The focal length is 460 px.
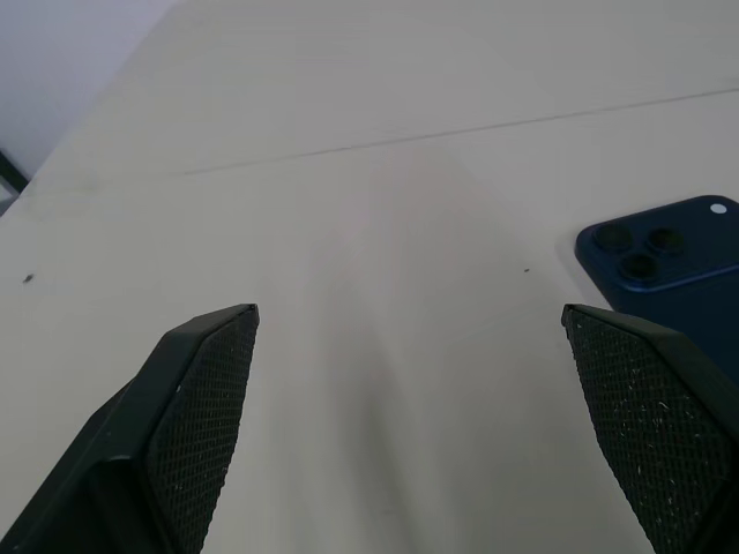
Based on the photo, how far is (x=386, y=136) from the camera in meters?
0.28

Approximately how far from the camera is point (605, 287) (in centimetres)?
17.9

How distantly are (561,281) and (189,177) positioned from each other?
232mm

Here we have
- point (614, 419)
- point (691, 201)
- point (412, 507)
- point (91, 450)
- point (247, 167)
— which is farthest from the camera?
point (247, 167)

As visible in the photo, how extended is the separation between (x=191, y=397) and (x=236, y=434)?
0.03 metres

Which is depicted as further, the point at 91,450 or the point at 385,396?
the point at 385,396

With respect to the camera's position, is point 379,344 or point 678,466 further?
point 379,344

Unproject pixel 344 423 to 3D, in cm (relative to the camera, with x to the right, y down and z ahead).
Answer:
(-0.9, 5.1, 16.2)

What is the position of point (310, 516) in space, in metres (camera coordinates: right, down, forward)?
(-0.019, 0.075, 0.142)

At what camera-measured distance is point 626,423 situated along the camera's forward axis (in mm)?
78

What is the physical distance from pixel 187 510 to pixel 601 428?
7.4 centimetres

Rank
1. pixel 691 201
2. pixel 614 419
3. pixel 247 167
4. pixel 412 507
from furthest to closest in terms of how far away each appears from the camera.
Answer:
1. pixel 247 167
2. pixel 691 201
3. pixel 412 507
4. pixel 614 419

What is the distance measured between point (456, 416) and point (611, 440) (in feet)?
0.25

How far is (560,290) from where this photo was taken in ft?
0.61

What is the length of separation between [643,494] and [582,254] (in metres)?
0.14

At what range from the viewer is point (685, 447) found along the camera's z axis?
0.06 metres

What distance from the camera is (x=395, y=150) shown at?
0.887ft

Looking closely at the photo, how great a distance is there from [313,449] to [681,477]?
116 mm

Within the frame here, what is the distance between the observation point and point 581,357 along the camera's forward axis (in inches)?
3.80

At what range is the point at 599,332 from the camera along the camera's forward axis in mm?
88

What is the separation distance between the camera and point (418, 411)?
0.16m

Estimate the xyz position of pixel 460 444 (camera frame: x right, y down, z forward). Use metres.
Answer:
(0.030, 0.055, 0.149)

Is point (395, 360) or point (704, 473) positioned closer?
point (704, 473)
